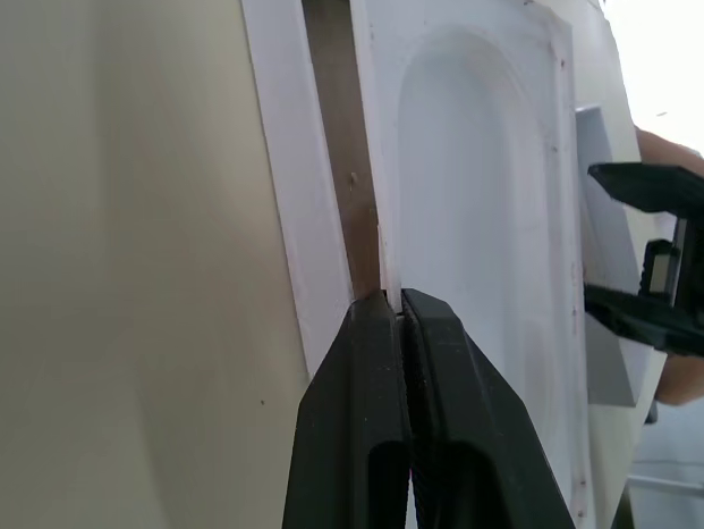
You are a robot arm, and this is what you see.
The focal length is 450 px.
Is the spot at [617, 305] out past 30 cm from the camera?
Nope
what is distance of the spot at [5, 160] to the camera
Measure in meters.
Approx. 0.075 m
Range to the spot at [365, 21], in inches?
Approx. 3.8 in
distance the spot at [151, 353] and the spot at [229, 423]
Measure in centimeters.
Approx. 2.4 cm
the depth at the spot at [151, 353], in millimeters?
Approx. 88 mm
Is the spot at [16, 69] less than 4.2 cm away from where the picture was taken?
Nope
